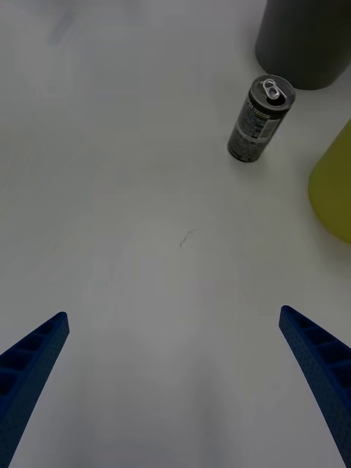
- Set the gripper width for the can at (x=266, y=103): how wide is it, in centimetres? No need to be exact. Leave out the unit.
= 5
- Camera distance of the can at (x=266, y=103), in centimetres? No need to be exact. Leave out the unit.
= 32
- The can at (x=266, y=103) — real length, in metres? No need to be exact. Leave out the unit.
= 0.11
